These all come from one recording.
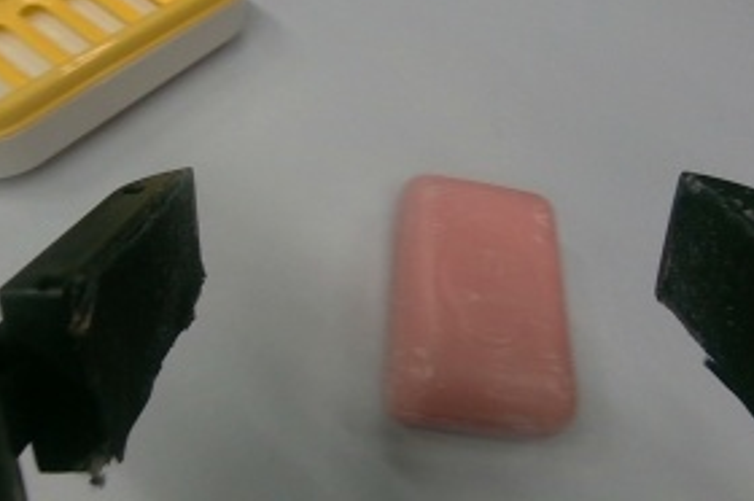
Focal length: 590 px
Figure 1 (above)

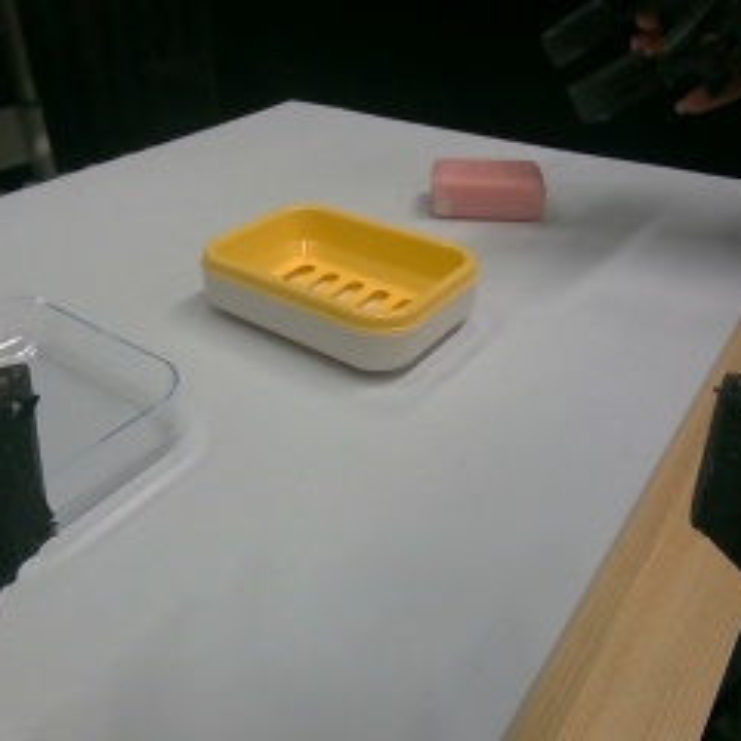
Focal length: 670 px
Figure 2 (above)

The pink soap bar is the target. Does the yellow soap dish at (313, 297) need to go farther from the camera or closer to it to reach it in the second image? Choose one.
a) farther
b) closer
a) farther
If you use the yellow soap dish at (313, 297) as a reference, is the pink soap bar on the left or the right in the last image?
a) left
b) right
b) right
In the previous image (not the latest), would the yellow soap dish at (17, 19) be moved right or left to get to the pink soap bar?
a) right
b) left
a) right
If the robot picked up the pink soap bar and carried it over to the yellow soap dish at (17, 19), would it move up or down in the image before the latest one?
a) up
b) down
a) up
